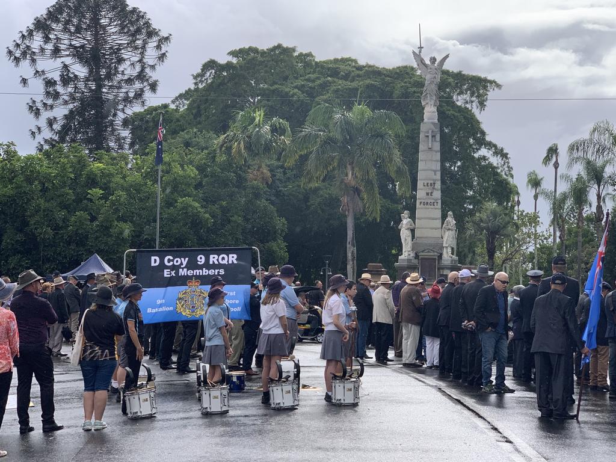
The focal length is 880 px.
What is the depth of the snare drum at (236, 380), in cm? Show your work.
Opposite edges: (236, 370), (236, 392)
Actual size ≈ 33.0 cm
Size in the image = 392 - 370 = 22 px
Depth = focal length * actual size / size in the image = 880 * 33.0 / 22 = 1320.0 cm
